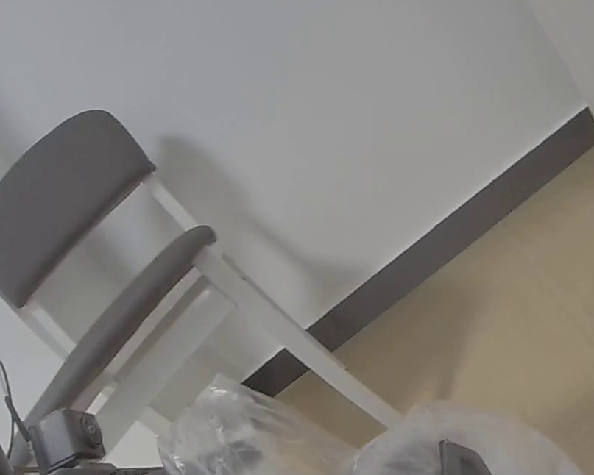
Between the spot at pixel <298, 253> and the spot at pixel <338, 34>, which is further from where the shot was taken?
the spot at pixel <298, 253>
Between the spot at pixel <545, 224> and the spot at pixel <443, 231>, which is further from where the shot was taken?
the spot at pixel <443, 231>
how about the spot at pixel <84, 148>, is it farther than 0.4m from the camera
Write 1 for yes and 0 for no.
1
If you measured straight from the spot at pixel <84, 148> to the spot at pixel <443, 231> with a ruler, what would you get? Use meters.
0.769m
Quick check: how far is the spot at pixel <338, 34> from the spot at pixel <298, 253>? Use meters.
0.478m
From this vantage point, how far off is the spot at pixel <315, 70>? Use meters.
0.753m
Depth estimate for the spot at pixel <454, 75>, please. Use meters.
0.708m
